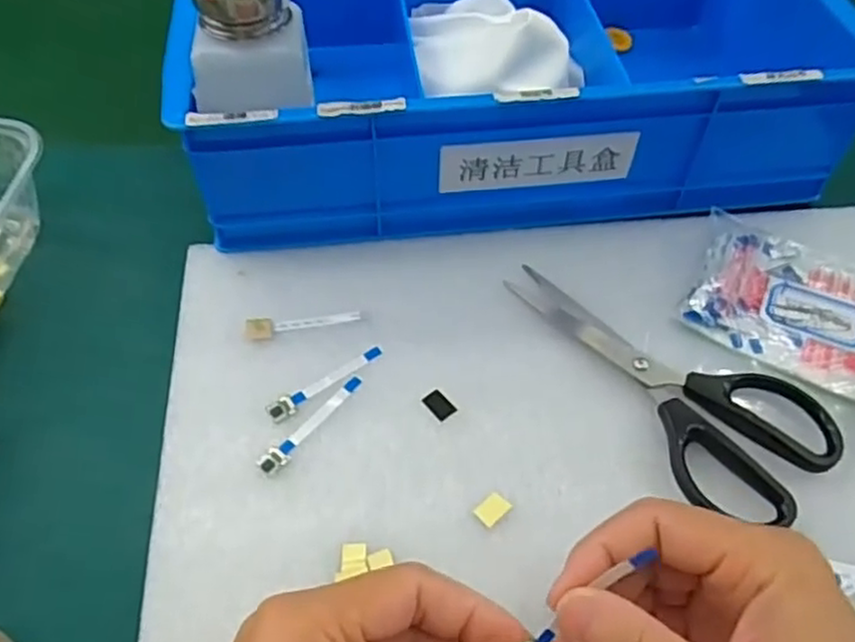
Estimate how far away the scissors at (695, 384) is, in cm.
33.0
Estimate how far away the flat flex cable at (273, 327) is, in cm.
35.0
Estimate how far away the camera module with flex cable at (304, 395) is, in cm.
33.2
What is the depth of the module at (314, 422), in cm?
32.0
